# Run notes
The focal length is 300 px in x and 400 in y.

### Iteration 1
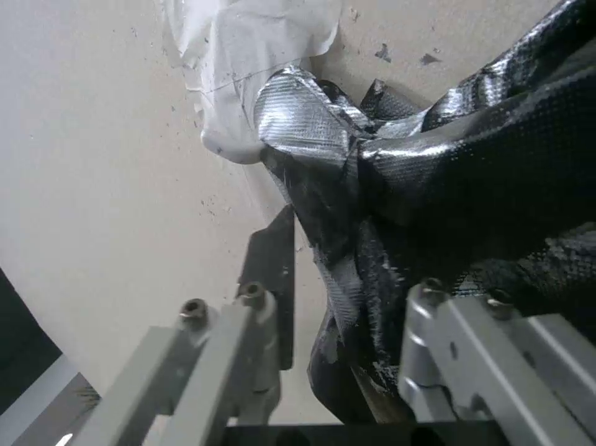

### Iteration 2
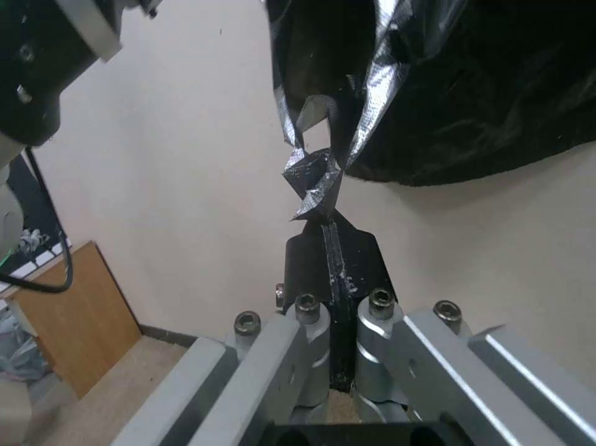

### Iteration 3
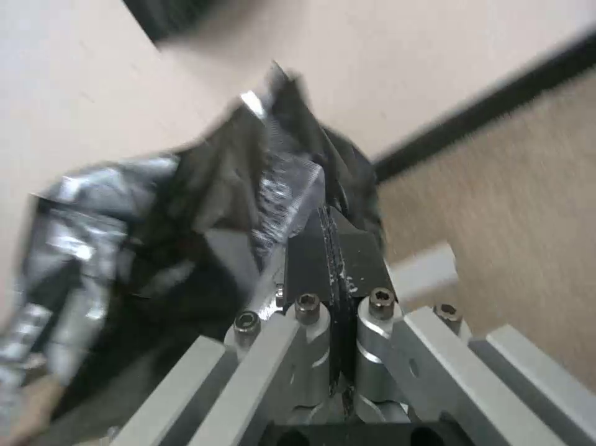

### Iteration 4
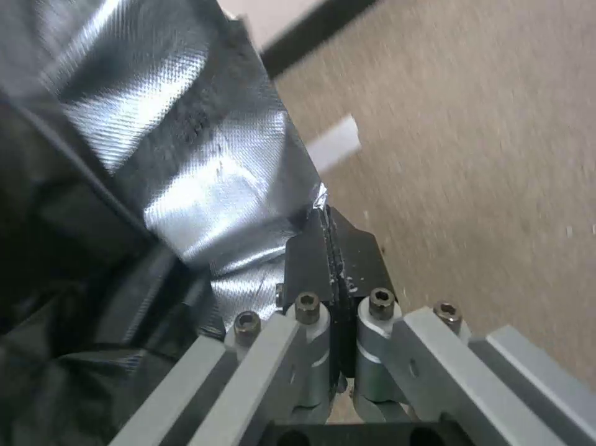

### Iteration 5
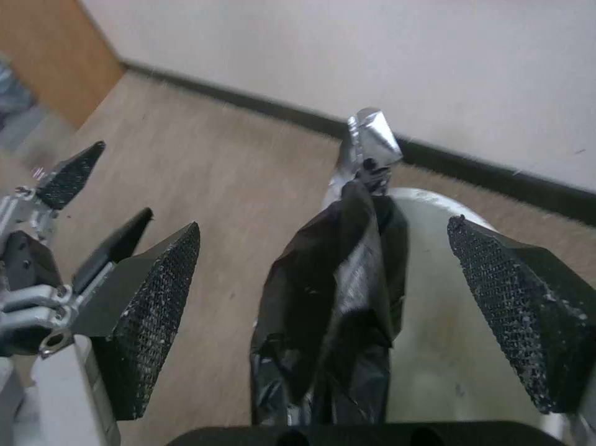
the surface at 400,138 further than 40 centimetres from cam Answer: Yes.
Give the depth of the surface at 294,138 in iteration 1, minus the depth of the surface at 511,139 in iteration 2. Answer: -20.0 centimetres.
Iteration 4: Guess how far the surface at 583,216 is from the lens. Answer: About 29.9 centimetres.
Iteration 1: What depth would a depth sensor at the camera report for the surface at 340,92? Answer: About 13.8 centimetres.
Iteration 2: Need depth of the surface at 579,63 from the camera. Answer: About 28.2 centimetres.
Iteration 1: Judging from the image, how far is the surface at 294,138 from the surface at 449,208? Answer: About 6.4 centimetres.
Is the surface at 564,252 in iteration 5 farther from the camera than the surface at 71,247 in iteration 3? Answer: Yes.
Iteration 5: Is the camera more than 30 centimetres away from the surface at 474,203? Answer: Yes.
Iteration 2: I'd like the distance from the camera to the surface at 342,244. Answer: About 13.4 centimetres.
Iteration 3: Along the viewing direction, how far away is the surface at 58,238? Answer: About 22.4 centimetres.
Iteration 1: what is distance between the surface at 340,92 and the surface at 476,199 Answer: About 6.9 centimetres.
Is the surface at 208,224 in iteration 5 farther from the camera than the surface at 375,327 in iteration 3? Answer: Yes.
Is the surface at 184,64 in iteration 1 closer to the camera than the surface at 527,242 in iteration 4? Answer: Yes.
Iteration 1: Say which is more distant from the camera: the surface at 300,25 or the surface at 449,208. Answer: The surface at 300,25.
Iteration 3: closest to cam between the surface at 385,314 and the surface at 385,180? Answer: The surface at 385,314.
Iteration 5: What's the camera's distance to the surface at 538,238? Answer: About 52.1 centimetres.
